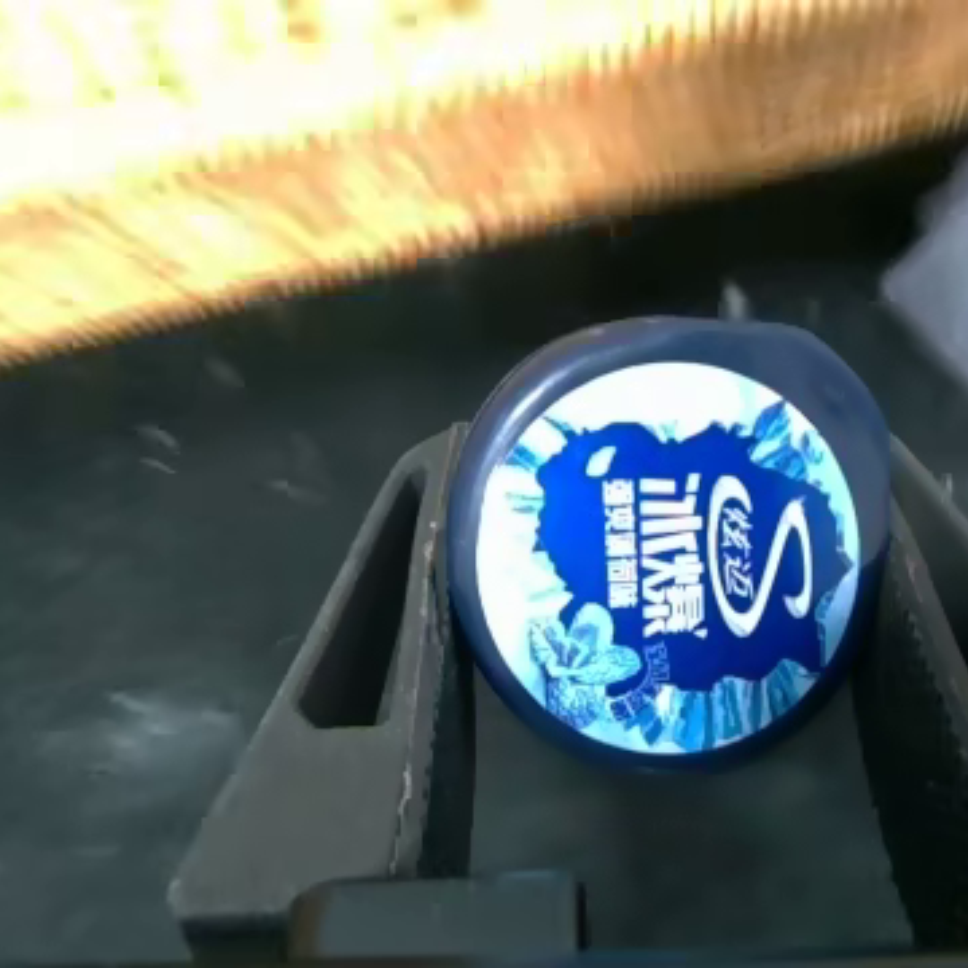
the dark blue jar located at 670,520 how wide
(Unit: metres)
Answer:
0.046 m.
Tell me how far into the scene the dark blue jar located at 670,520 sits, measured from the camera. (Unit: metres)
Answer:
0.089 m.
